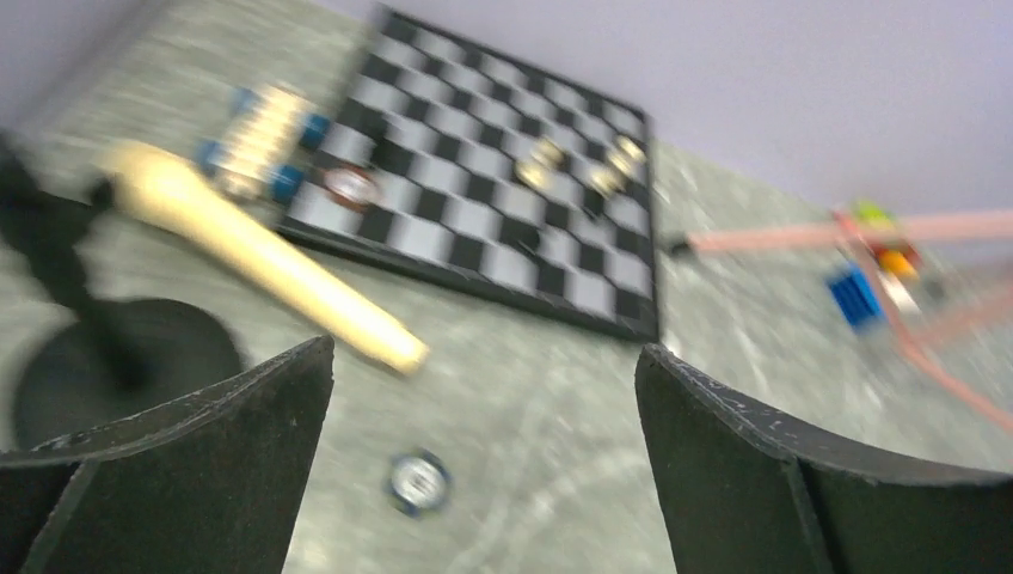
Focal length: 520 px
Tell me how wide the blue poker chip is. Report lengths in m. Return JSON. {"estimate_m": 0.039}
